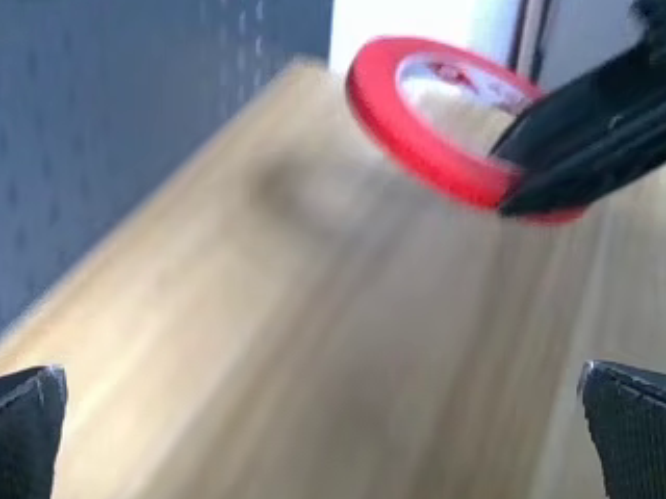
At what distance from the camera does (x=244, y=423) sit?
0.334m

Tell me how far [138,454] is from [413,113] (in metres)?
0.172

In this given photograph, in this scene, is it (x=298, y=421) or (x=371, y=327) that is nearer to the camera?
(x=298, y=421)

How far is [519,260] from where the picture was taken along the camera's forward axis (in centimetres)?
44.9

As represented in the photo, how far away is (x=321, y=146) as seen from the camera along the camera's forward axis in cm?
51.4

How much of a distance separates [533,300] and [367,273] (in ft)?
0.276

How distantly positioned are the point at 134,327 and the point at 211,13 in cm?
22.9

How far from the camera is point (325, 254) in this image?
17.04 inches

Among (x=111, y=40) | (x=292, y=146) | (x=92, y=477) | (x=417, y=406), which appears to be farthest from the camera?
(x=292, y=146)

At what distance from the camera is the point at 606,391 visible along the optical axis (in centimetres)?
10.6

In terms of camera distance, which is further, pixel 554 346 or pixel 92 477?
pixel 554 346

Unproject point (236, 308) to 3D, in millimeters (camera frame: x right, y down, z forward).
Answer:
(-47, 29, 390)

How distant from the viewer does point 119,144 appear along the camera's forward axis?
455 mm

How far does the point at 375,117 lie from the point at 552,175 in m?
0.068

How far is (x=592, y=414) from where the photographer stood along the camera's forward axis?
11.0 centimetres

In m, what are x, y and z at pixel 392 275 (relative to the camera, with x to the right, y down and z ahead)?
(0.029, 0.014, 0.426)

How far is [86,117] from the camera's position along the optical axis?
0.417 meters

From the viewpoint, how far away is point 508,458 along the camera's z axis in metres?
0.338

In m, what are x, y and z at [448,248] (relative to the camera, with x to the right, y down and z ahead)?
(0.061, 0.000, 0.450)

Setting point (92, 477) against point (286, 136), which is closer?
point (92, 477)

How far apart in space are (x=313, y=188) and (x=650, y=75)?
214 mm

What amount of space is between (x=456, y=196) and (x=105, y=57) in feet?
0.666

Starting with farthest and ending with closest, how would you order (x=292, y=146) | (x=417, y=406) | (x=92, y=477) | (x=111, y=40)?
1. (x=292, y=146)
2. (x=111, y=40)
3. (x=417, y=406)
4. (x=92, y=477)
